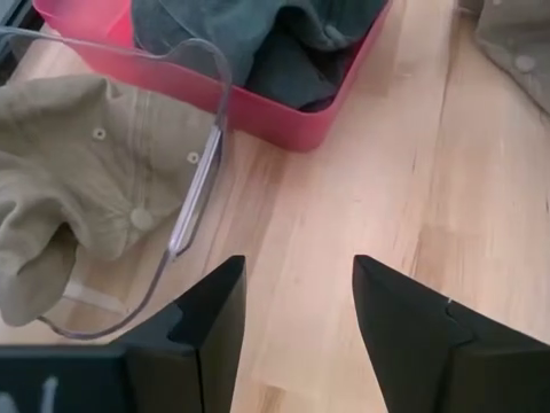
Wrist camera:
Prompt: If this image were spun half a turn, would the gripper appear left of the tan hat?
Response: yes

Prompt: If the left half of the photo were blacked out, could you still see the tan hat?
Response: no

